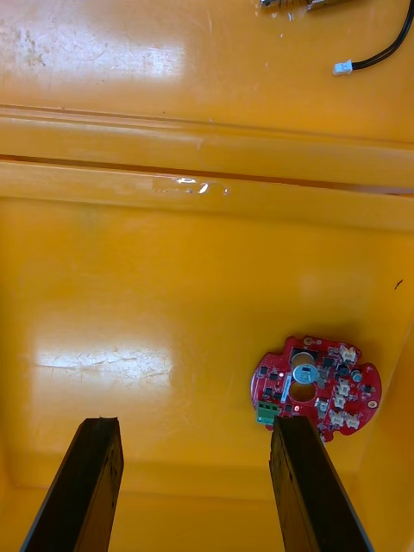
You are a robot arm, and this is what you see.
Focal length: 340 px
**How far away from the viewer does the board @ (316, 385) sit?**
23.8 centimeters

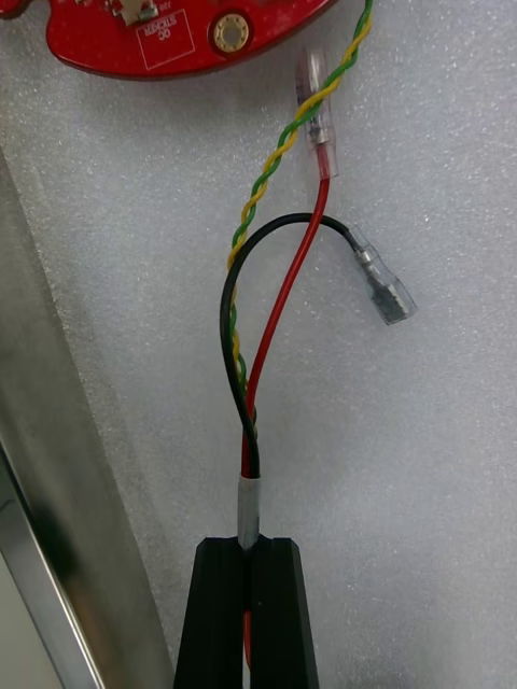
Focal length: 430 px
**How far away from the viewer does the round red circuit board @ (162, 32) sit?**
7.3 centimeters

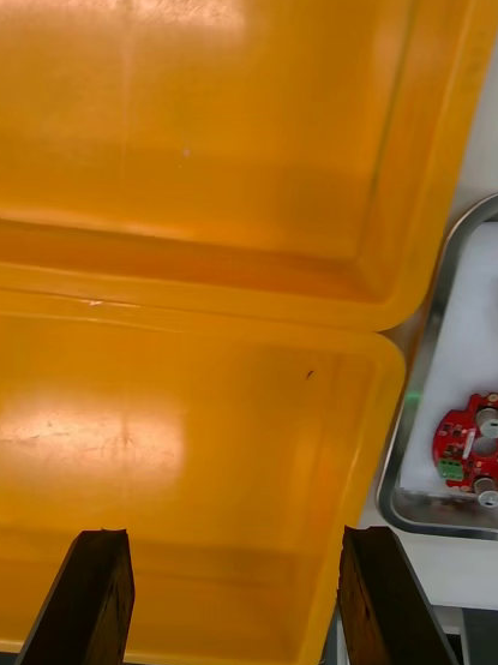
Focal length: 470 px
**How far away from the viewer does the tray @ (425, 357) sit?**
30.3 centimeters

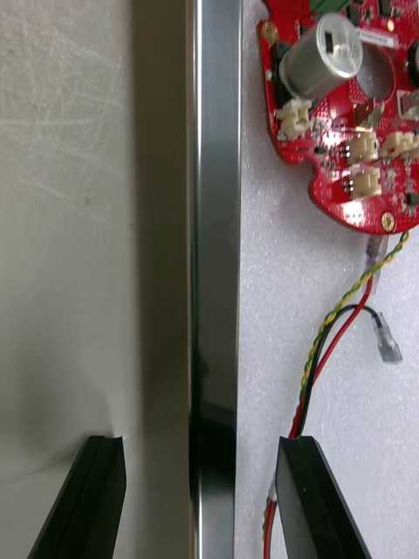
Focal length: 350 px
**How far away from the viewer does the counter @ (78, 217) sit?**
9.3 centimeters

